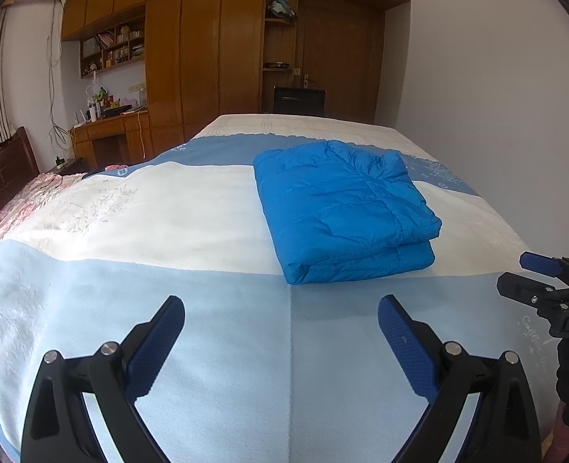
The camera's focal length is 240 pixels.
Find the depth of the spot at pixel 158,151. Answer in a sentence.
It's roughly 213.3 centimeters from the lens.
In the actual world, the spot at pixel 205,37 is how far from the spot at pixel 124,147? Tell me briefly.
142.5 centimeters or so.
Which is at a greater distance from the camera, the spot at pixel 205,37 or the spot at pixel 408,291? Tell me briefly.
Probably the spot at pixel 205,37.
